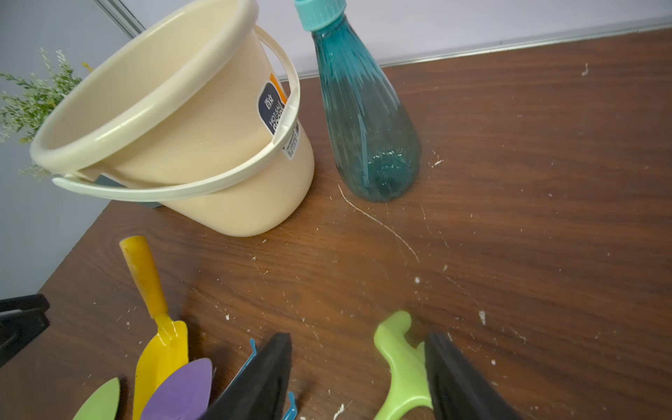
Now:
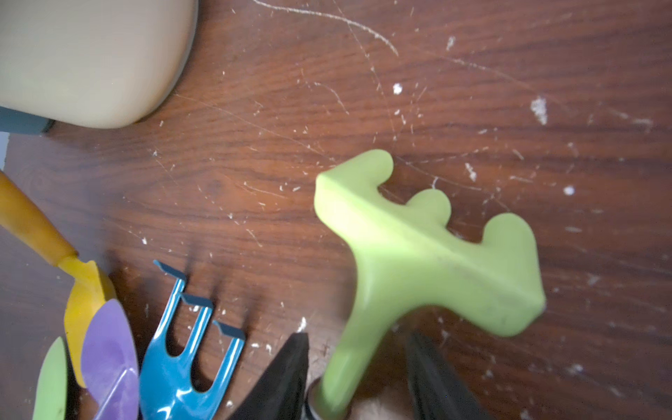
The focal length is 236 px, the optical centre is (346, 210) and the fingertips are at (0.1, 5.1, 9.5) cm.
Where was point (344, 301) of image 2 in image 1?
[372, 398]
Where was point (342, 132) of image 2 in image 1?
[385, 292]
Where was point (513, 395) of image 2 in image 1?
out of view
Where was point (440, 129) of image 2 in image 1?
[436, 309]
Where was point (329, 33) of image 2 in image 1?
[385, 235]
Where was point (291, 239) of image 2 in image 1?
[343, 347]
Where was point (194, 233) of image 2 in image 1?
[271, 323]
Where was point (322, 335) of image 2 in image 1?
[354, 419]
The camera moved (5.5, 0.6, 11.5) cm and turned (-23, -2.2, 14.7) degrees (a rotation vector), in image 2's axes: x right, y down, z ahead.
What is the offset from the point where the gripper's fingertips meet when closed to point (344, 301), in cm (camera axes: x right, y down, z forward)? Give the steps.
In image 1: (372, 398)
Lens distortion: small
Without the rotation = (372, 398) rotated by (23, 2.2, -14.7) degrees = (403, 266)
Disparity in x = 403 - 344 = 59 px
Pixels from centre = 403 - 346 = 57 px
Depth = (focal length * move right - pixels from centre * move ahead) / disparity = (236 * 5.5 - 57 * 11.5) / 59 = (1298 - 655.5) / 59 = 642.5 / 59 = 10.9 cm
Right of the camera ~ -0.1 cm
Down from the camera ~ 3.9 cm
From the fingertips = (right, down, depth) - fingertips = (-0.1, 3.9, 10.9) - (0.1, 5.1, 9.5) = (-0.2, -1.2, 1.4) cm
Between the fingers? no
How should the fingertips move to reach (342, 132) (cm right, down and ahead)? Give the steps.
In image 1: (385, 292)
Lens distortion: small
Without the rotation = (385, 292) rotated by (23, 2.2, -14.7) degrees = (399, 182)
Disparity in x = 399 - 342 = 57 px
Pixels from centre = 399 - 346 = 53 px
Depth = (focal length * move right - pixels from centre * move ahead) / disparity = (236 * 5.5 - 53 * 11.5) / 57 = (1298 - 609.5) / 57 = 688.5 / 57 = 12.1 cm
Right of the camera ~ -0.2 cm
Down from the camera ~ -3.8 cm
From the fingertips = (right, down, depth) - fingertips = (-0.2, -3.8, 12.1) - (0.1, 5.1, 9.5) = (-0.3, -8.9, 2.6) cm
Between the fingers? no
